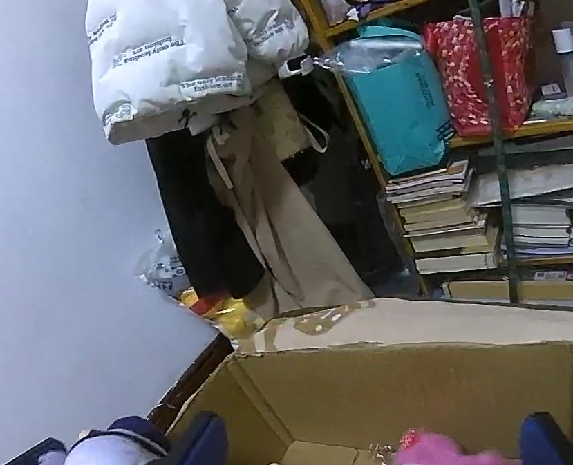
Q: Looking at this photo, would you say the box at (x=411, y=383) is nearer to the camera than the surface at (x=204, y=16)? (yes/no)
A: Yes
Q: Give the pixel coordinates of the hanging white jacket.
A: (x=176, y=3)
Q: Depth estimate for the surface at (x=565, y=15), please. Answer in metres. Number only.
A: 0.77
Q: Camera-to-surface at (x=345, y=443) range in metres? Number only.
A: 0.30
